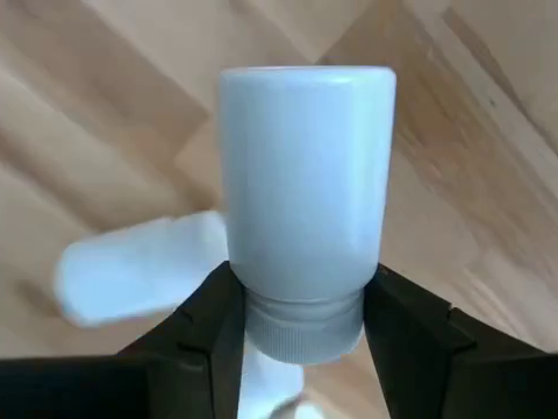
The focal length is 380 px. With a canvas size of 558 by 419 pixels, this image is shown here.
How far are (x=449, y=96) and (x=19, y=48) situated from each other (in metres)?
0.181

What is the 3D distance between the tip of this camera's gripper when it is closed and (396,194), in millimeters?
82

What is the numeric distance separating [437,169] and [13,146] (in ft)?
0.646

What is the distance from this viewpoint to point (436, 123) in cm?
15.9

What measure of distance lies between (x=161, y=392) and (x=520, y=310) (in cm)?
20.9

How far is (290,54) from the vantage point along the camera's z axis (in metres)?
0.151

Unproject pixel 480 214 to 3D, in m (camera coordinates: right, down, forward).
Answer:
(0.093, 0.002, 0.175)

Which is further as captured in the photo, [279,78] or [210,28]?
[210,28]

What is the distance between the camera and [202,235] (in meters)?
0.158

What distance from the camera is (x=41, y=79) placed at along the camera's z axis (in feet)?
0.533

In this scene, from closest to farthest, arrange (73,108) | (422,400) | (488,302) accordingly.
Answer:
1. (422,400)
2. (73,108)
3. (488,302)

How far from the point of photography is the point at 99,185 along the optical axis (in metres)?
0.182

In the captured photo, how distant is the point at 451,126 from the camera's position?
0.159 m

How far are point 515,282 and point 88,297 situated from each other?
0.202 metres

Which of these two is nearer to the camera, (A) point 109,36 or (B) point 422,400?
(B) point 422,400

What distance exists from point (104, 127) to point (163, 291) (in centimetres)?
7.9

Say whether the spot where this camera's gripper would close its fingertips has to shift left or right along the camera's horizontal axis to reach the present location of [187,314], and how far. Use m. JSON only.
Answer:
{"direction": "left", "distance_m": 0.026}

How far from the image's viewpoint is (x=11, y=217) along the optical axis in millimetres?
193

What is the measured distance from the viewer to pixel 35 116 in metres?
0.170

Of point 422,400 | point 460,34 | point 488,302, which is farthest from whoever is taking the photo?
point 488,302

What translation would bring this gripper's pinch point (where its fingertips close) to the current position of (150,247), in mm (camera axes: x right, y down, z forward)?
(-63, -3, 49)

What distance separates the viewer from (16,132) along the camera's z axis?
6.83 inches

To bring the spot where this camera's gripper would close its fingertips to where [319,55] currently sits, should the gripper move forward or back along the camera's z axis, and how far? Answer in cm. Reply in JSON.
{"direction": "forward", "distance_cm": 4.1}

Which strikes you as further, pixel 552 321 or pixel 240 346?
pixel 552 321

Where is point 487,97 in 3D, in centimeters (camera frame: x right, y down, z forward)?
(8.4, -4.5, 15.3)

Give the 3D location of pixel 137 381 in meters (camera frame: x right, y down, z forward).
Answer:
(-0.014, 0.017, 0.036)

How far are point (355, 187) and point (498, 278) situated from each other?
5.86 inches
